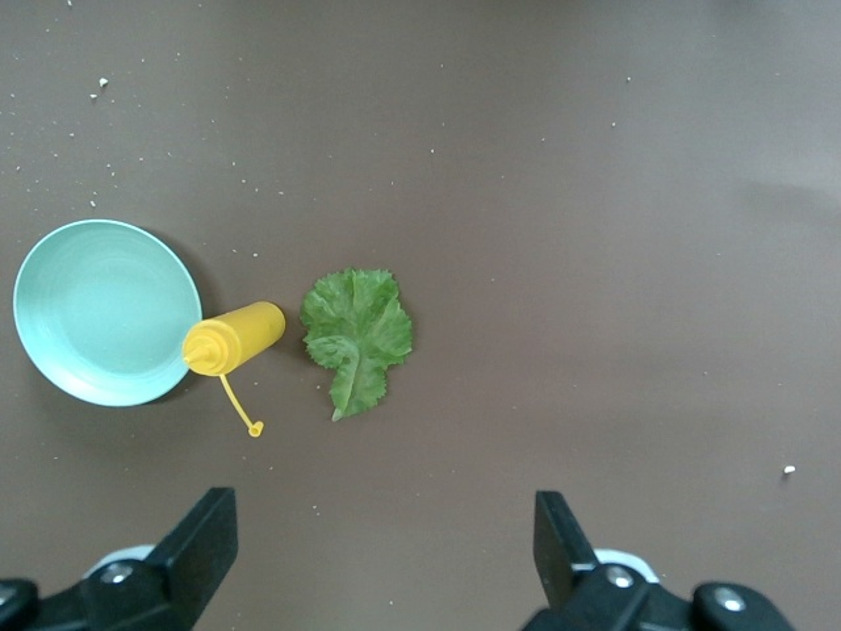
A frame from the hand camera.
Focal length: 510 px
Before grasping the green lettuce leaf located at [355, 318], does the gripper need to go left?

Yes.

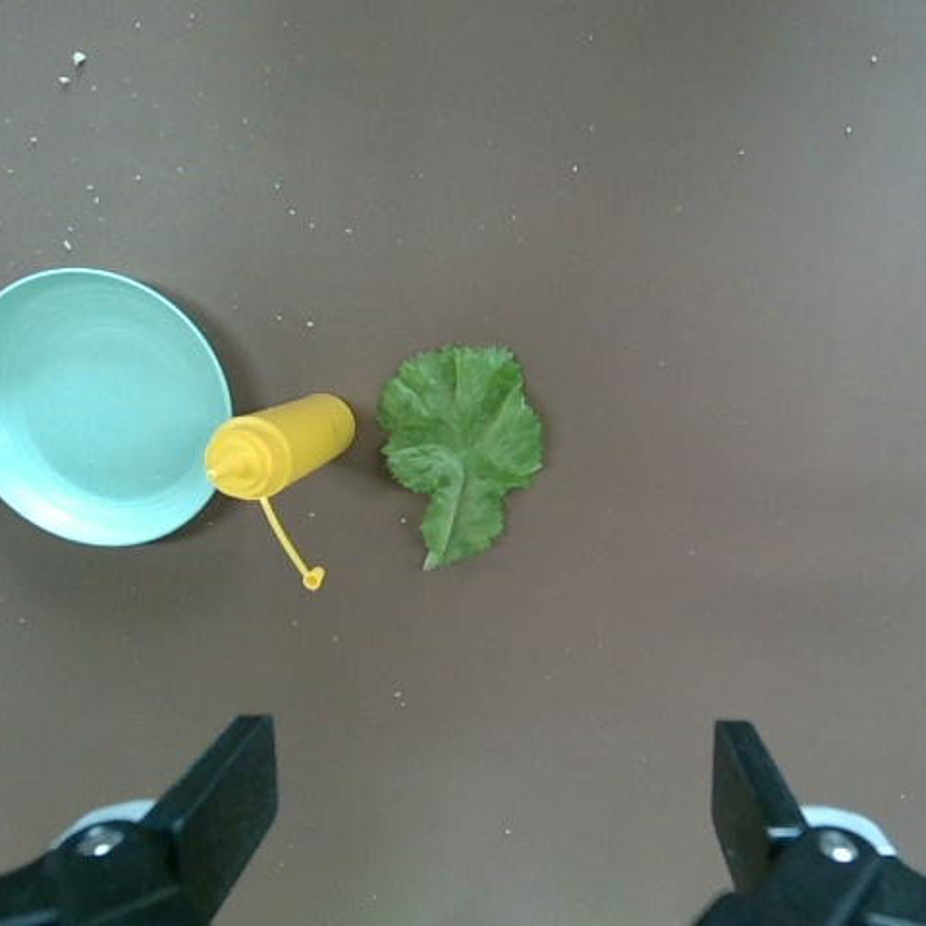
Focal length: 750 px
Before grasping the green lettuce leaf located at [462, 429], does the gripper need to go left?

Yes.

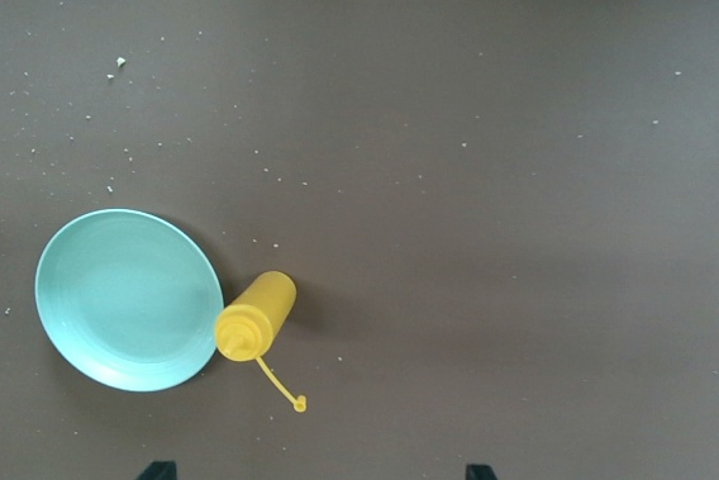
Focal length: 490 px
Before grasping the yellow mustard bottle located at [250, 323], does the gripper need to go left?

Yes.

